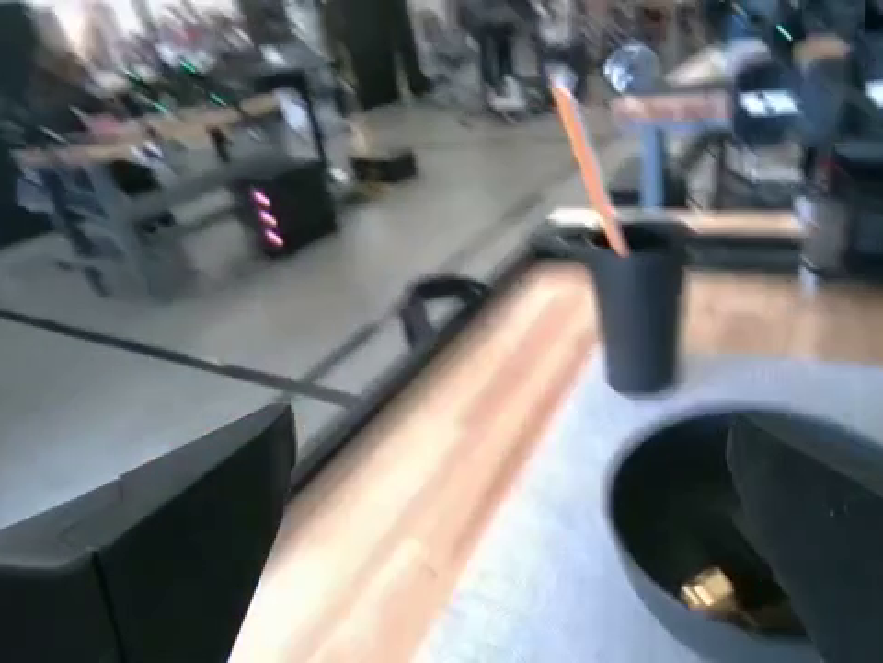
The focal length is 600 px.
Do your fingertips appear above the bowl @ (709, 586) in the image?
Yes.
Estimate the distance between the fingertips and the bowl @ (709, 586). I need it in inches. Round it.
Roughly 10 inches.
